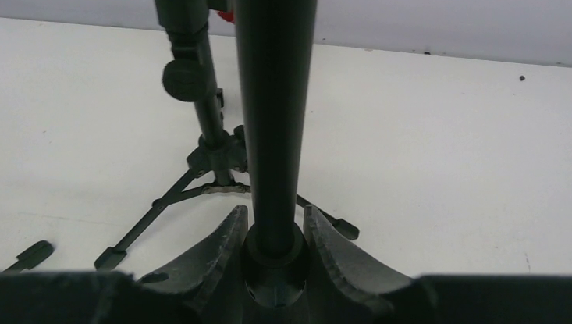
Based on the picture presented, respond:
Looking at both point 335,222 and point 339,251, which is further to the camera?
point 335,222

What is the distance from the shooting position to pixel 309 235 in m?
0.121

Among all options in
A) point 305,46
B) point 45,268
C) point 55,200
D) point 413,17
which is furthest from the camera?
point 413,17

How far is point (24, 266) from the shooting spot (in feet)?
0.788

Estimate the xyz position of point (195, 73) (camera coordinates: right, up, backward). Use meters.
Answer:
(-0.042, 0.040, -0.155)

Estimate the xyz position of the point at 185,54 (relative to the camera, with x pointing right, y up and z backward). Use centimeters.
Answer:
(-4.6, 4.9, -15.5)

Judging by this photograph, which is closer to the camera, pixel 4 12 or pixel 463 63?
pixel 463 63

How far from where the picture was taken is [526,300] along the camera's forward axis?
0.108 feet

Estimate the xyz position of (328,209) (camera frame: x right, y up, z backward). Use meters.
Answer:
(0.036, -0.040, -0.282)

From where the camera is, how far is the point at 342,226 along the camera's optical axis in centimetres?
26.0

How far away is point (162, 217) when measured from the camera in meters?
0.275

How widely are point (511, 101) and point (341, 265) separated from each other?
36.7 cm

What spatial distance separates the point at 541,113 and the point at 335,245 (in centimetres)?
36.2

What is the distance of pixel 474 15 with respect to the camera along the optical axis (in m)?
0.374

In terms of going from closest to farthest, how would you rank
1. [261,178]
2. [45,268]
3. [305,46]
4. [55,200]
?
[305,46], [261,178], [45,268], [55,200]

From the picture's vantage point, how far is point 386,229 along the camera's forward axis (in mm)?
274

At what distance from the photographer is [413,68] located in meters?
0.384

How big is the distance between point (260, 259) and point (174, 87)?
9.7 cm

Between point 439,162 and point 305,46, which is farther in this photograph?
point 439,162

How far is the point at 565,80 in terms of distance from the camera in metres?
0.380

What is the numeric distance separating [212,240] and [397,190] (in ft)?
0.747

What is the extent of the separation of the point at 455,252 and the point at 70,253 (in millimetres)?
302

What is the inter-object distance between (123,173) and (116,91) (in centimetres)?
10.8
